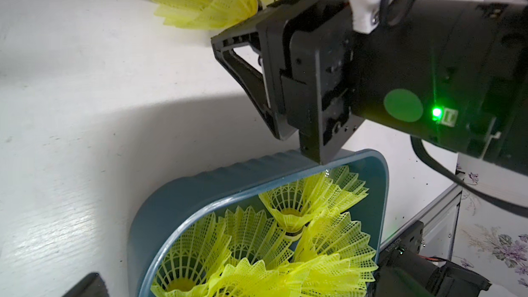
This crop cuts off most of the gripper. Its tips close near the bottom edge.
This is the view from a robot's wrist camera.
side offset from the fingertips to the glowing green light located at 436,113 ... Right 3 inches.
TCP vertical move in camera frame for the glowing green light located at 436,113 ... Up.
